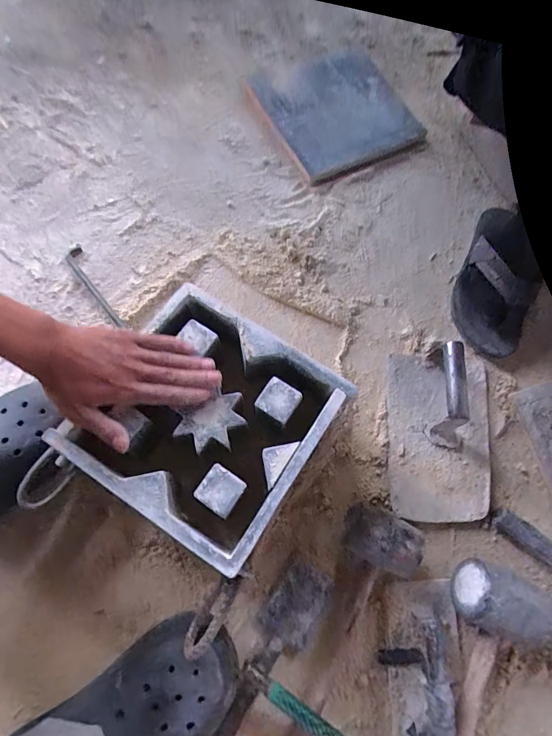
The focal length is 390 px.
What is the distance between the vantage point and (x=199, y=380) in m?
0.405

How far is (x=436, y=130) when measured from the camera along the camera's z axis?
2.458 ft

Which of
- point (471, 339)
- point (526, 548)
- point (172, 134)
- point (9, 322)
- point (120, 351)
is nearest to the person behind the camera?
point (9, 322)

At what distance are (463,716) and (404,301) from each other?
1.733 ft

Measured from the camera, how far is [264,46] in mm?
843

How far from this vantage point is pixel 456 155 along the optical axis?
0.733m

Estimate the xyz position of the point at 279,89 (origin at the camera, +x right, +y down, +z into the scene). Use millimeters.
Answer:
(6, -561, 787)

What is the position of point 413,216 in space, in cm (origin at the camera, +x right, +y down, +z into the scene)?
(23.9, -26.3, 68.0)

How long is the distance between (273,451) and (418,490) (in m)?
0.237

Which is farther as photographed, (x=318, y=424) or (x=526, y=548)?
(x=526, y=548)

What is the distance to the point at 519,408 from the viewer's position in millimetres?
553

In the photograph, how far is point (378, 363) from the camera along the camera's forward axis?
0.578 meters

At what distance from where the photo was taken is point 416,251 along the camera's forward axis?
65.5 centimetres

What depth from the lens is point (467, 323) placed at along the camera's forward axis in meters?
0.592

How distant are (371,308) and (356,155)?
306mm

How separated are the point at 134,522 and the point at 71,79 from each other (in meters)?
0.779

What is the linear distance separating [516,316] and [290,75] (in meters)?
0.647

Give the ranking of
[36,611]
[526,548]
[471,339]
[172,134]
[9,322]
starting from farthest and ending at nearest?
1. [172,134]
2. [471,339]
3. [526,548]
4. [36,611]
5. [9,322]

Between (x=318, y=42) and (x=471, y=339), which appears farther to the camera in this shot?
(x=318, y=42)

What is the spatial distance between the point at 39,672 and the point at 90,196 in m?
0.656

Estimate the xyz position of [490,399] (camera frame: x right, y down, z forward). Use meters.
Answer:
(0.311, 0.045, 0.566)

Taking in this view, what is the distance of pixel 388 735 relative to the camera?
0.451 metres

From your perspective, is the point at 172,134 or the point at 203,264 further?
the point at 172,134
